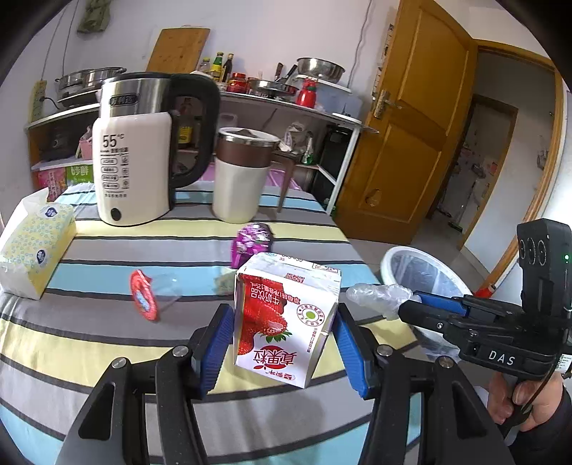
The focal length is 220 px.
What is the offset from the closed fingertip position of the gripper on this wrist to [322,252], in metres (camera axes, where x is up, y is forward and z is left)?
(0.031, 0.199, -0.059)

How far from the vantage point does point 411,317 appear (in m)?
0.148

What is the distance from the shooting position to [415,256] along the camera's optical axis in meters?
0.418

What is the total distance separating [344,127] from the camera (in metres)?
1.203

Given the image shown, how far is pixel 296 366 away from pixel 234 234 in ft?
0.770

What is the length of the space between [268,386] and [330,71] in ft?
4.204

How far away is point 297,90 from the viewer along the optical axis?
0.800 m

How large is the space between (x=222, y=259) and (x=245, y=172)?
121mm

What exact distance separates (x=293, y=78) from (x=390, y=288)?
1223 mm

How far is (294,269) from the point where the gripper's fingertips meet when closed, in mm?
31

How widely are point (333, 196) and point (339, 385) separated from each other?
1.025 meters

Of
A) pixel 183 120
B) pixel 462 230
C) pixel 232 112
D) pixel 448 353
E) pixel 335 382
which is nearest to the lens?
pixel 335 382

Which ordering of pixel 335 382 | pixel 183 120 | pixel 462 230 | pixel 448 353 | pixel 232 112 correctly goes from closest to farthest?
pixel 335 382, pixel 448 353, pixel 183 120, pixel 232 112, pixel 462 230

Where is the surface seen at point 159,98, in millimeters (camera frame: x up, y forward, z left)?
(203, 208, 166)

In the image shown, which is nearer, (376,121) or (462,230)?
(376,121)

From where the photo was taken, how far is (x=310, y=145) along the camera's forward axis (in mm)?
1154

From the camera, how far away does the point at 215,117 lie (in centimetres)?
25.6

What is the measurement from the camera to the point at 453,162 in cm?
217.0

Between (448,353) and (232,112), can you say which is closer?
(448,353)

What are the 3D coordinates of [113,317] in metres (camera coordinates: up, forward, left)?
(-0.065, 0.158, 0.165)

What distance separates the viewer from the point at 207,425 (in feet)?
0.381

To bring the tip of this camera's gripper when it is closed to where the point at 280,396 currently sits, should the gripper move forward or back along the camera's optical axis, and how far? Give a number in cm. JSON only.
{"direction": "forward", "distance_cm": 2.0}

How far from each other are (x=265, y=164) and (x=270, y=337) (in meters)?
0.246

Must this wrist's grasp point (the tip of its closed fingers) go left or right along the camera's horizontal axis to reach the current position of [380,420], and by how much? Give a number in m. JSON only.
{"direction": "right", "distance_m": 0.027}

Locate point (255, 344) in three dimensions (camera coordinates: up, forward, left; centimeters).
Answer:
(-5.3, 11.5, 1.6)

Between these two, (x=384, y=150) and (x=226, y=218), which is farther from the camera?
(x=384, y=150)

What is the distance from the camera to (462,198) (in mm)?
2611
